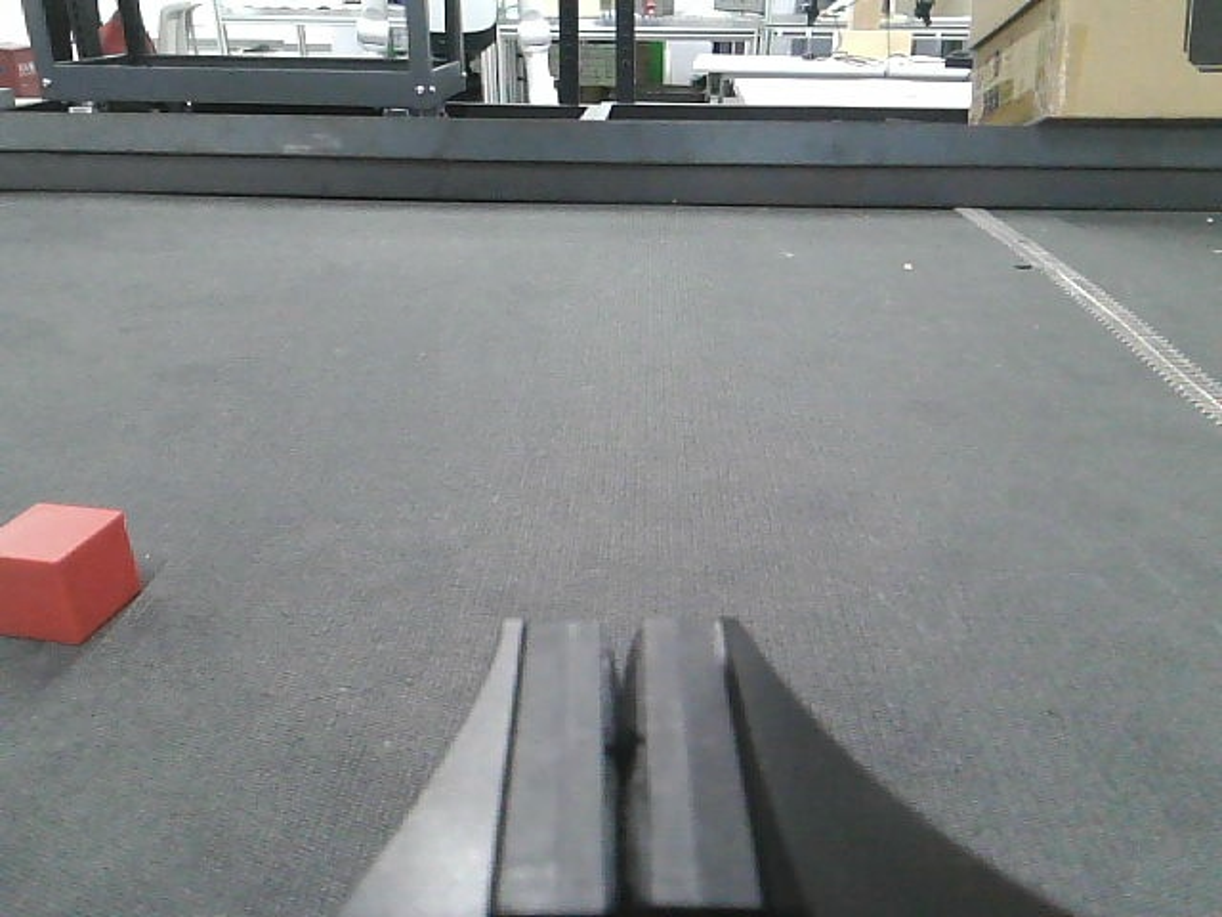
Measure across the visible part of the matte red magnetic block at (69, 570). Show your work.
True span: about 5.0 cm
Edges: (69, 507), (69, 642)
Span in the image = 642 - 507 = 135 px
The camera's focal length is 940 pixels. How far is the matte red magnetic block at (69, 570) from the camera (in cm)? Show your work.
Distance = focal length * true span / span in the image = 940 * 5.0 / 135 = 34.8 cm
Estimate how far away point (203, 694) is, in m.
0.311
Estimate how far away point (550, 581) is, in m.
0.367
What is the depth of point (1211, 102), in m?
0.848
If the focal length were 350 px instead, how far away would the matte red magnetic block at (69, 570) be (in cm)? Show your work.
Distance = focal length * true span / span in the image = 350 * 5.0 / 135 = 13.0 cm
